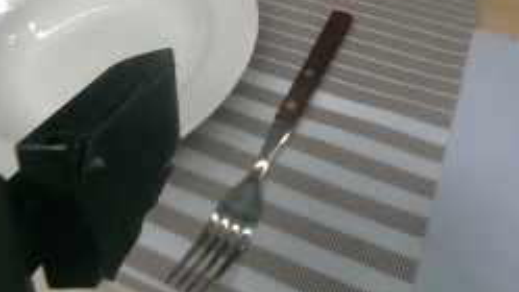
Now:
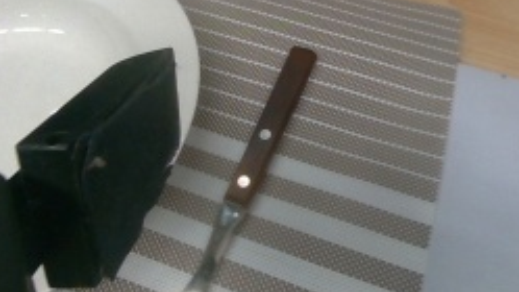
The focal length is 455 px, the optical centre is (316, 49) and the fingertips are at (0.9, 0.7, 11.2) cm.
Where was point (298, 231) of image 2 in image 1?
[335, 145]
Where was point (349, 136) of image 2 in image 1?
[377, 79]
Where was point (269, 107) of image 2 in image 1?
[312, 55]
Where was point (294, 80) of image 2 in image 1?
[334, 36]
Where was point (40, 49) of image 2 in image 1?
[137, 8]
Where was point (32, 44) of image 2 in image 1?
[131, 3]
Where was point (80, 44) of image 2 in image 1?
[167, 6]
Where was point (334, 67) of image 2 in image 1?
[367, 29]
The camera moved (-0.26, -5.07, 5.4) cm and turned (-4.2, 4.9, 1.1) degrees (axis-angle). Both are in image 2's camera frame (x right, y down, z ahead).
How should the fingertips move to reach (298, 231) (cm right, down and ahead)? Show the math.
Match in image 1: (335, 145)
Lens distortion: small
Corrected for the turn = (335, 145) rotated by (4.2, -4.9, -1.1) degrees = (298, 111)
Disparity in y = 111 - 231 = -120 px
Pixels from centre = 111 - 49 = 62 px
Depth = (focal length * move down - pixels from centre * move ahead) / disparity = (455 * (-5.07) - 62 * 5.4) / (-120) = (-2306.85 - 334.8) / (-120) = -2641.65 / (-120) = 22.0 cm
Right of the camera = (x - centre x) * depth / focal length = (298 - 316) * 22.0 / 455 = -0.9 cm
Down from the camera = (y - centre y) * depth / focal length = (231 - 49) * 22.0 / 455 = 8.8 cm
From the fingertips = (right, down, depth) - fingertips = (-0.9, 8.8, 22.0) - (0.9, 0.7, 11.2) = (-1.8, 8.1, 10.8) cm
If I closed now, would that point be between the fingertips? no
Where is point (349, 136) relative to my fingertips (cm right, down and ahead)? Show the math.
Match in image 1: (377, 79)
Lens distortion: small
Corrected for the turn = (377, 79) rotated by (4.2, -4.9, -1.1) degrees = (338, 45)
Disparity in y = 45 - 136 = -91 px
Pixels from centre = 45 - 49 = -4 px
Depth = (focal length * move down - pixels from centre * move ahead) / disparity = (455 * (-5.07) - (-4) * 5.4) / (-91) = (-2306.85 - (-21.6)) / (-91) = -2285.25 / (-91) = 25.1 cm
Right of the camera = (x - centre x) * depth / focal length = (349 - 316) * 25.1 / 455 = 1.8 cm
Down from the camera = (y - centre y) * depth / focal length = (136 - 49) * 25.1 / 455 = 4.8 cm
From the fingertips = (right, down, depth) - fingertips = (1.8, 4.8, 25.1) - (0.9, 0.7, 11.2) = (0.9, 4.1, 13.9) cm
If I closed now, would that point be between the fingertips? no
